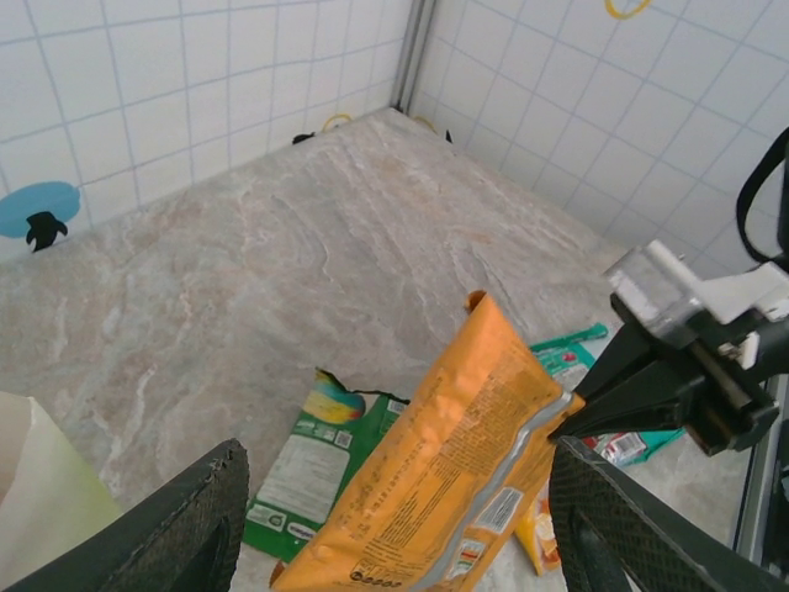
Suppose a robot must pull the bag at column 56, row 505, not push it, so it lines up with the image centre. Which side of the bag at column 56, row 505 should the gripper hold, left or right?
right
Swinging the camera left or right: which one points it more at the bag at column 56, row 505?
left
